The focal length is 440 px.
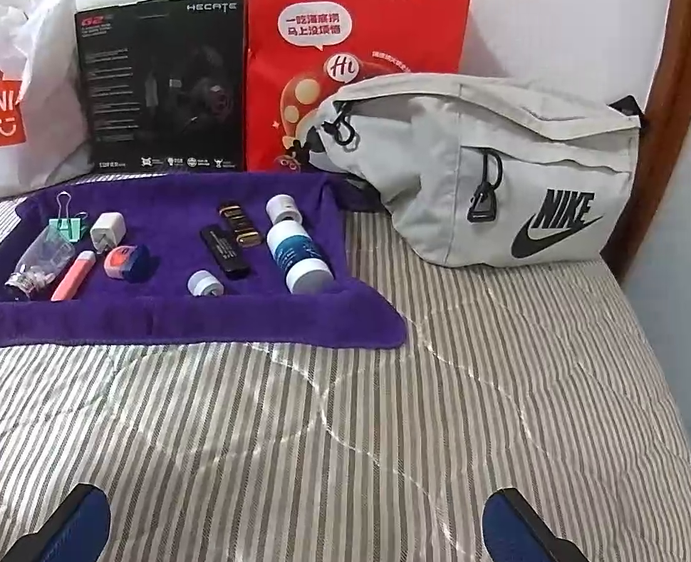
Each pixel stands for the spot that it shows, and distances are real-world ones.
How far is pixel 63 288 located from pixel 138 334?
10.0 centimetres

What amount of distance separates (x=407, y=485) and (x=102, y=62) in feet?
1.798

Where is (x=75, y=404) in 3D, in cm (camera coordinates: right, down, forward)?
(-19.0, 8.0, 25.7)

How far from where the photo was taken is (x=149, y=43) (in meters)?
0.420

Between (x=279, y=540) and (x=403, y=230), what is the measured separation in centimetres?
31.2

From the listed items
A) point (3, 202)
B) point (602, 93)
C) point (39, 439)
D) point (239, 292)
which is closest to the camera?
point (39, 439)

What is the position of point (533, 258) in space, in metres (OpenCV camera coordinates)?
(0.197, -0.030, 0.433)

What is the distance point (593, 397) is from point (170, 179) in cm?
46.9

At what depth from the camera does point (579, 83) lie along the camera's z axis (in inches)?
20.90

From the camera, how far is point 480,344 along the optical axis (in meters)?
0.352

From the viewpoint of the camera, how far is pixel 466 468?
0.261 meters

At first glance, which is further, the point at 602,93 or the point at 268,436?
the point at 602,93

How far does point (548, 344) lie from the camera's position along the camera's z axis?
1.199 feet

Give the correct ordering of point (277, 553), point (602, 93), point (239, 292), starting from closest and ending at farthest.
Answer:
1. point (277, 553)
2. point (239, 292)
3. point (602, 93)

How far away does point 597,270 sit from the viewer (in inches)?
19.09

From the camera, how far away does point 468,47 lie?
1.684 ft

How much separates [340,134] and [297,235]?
12.0 centimetres

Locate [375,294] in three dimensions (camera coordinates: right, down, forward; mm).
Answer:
(22, 10, 333)

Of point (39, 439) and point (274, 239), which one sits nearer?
point (39, 439)

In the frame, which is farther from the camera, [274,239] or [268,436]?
[274,239]

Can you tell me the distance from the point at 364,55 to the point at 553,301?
31.9 centimetres

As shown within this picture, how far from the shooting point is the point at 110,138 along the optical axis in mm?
494

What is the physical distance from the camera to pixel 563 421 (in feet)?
0.983
